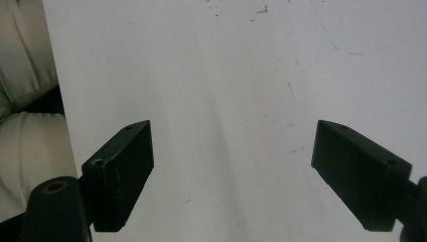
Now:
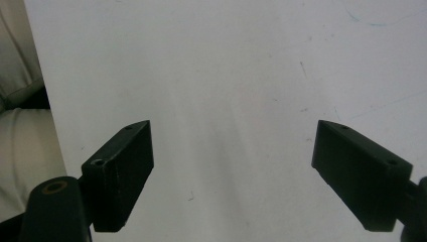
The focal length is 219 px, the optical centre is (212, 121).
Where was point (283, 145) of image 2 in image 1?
[271, 155]
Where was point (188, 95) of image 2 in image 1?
[190, 108]
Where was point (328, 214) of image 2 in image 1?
[309, 217]
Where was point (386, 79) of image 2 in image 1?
[361, 100]
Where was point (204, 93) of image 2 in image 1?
[204, 107]
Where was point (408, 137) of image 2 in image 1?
hidden
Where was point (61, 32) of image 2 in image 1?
[78, 48]
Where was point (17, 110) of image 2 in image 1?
[24, 113]
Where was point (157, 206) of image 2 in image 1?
[158, 206]
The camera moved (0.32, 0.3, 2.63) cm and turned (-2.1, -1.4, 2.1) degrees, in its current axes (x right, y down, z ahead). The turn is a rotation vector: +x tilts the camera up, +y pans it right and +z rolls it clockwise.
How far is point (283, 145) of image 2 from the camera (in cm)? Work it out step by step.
Same point in image 1: (271, 155)
Lens distortion: small
With the camera's turn undone = (271, 155) rotated by (2.1, 1.4, -2.1) degrees = (278, 145)
Shift in x = 278 − 283 = -5 px, too small to triangulate
Estimated depth ≈ 19.5 cm
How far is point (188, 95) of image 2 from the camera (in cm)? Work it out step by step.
Same point in image 1: (190, 108)
Lens distortion: small
With the camera's turn undone = (190, 108) rotated by (2.1, 1.4, -2.1) degrees = (195, 101)
Shift in x = 195 − 188 = 7 px, too small to triangulate
Estimated depth ≈ 20.2 cm
